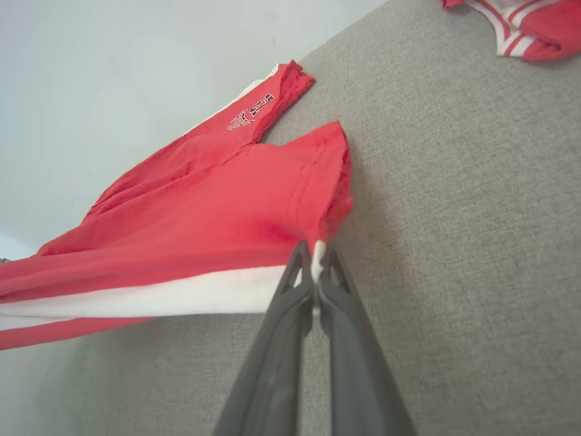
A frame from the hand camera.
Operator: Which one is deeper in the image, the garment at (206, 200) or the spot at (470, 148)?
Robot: garment at (206, 200)
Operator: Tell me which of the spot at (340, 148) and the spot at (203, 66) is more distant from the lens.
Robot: spot at (203, 66)
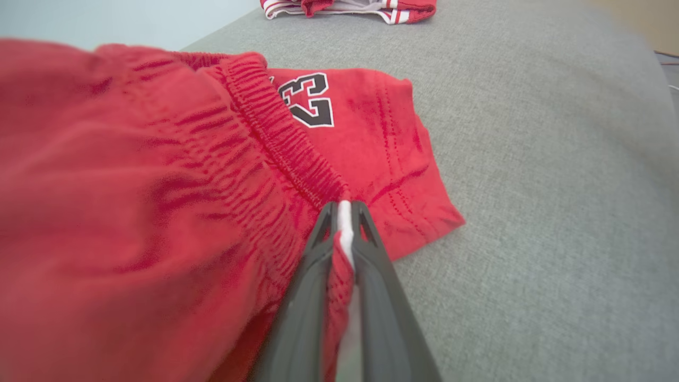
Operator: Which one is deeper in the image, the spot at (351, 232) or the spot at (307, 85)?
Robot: spot at (307, 85)
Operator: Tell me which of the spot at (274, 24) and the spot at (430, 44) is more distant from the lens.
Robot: spot at (274, 24)
